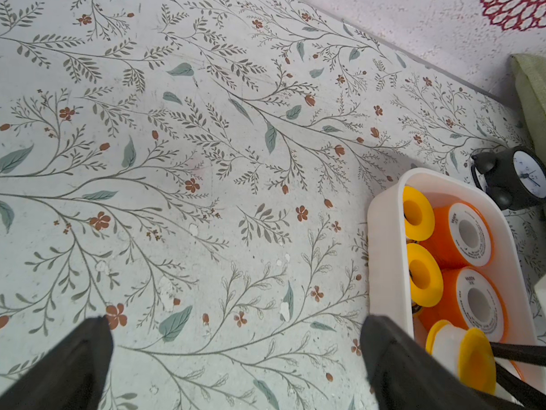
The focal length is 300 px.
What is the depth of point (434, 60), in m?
0.551
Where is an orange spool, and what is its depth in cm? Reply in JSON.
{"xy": [458, 244], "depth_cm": 33.0}
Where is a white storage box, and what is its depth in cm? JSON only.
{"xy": [443, 189], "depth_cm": 36.1}
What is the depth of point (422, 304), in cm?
30.2
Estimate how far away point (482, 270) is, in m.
0.346
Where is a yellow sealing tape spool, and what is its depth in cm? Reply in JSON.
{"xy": [419, 221], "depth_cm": 33.4}
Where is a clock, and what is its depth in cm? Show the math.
Position in the image: (512, 169)
Edges: (507, 148), (516, 209)
Size in pixels = √((516 − 507)² + (209 − 148)²) = 62 px
True size ≈ 8.6 cm
Depth = focal length × true size / size in pixels = 300 × 8.6 / 62 = 41.6 cm
